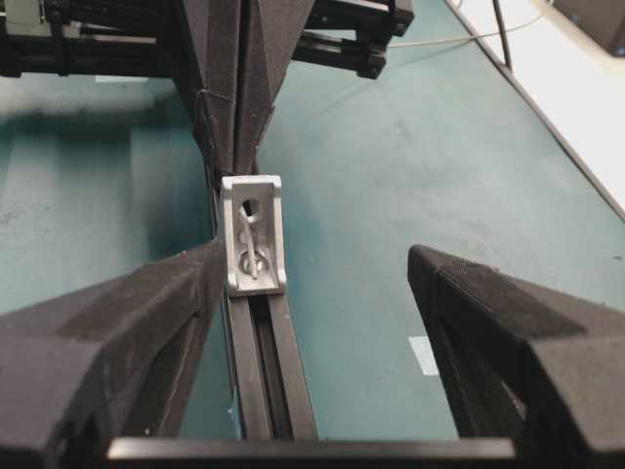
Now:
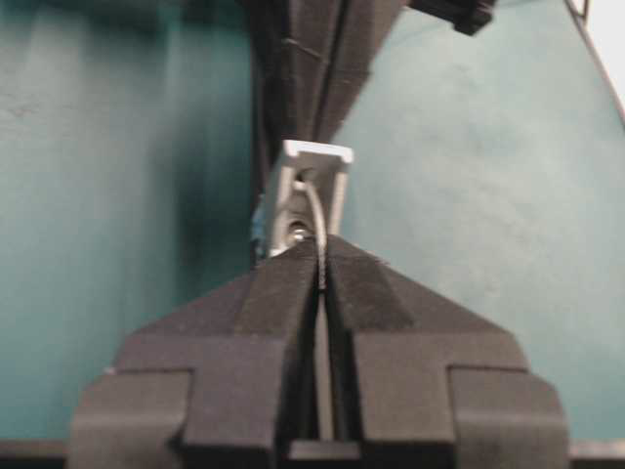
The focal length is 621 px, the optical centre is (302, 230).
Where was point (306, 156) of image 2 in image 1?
[240, 188]
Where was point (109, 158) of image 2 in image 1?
[87, 243]
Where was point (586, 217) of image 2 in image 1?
[537, 224]
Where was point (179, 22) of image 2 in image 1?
[138, 129]
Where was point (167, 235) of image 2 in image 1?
hidden
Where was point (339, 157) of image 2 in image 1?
[271, 184]
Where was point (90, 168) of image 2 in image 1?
[70, 253]
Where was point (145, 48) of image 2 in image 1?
[110, 152]
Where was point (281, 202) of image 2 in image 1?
[228, 233]
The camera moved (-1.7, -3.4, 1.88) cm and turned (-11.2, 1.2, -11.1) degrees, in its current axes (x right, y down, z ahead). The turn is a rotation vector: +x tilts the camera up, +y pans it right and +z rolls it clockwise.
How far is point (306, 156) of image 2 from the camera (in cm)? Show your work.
Same point in image 1: (240, 188)
Lens distortion: small
Without the rotation = (240, 188) rotated by (11.2, -1.2, 11.1) degrees = (246, 50)
Disparity in y = 50 - 156 = -106 px
Pixels from centre = 50 - 230 = -180 px
Depth = (focal length * move down - pixels from centre * move ahead) / disparity = (621 * (-3.4) - (-180) * 1.88) / (-106) = (-2111.4 - (-338.4)) / (-106) = -1773 / (-106) = 16.7 cm
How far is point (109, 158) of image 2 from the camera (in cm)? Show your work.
Same point in image 1: (87, 243)
Lens distortion: small
Without the rotation = (87, 243) rotated by (11.2, -1.2, 11.1) degrees = (81, 76)
Disparity in y = 76 - 158 = -82 px
Pixels from centre = 76 - 230 = -154 px
Depth = (focal length * move down - pixels from centre * move ahead) / disparity = (621 * (-3.4) - (-154) * 1.88) / (-82) = (-2111.4 - (-289.52)) / (-82) = -1821.88 / (-82) = 22.2 cm
